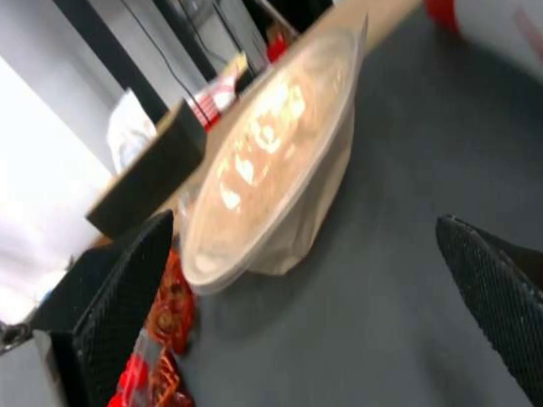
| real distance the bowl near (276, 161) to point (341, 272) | 0.118 metres. |
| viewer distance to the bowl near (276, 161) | 0.319 metres. |
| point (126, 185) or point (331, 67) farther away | Point (126, 185). |
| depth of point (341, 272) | 0.237 metres. |
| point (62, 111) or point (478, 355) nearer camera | Point (478, 355). |
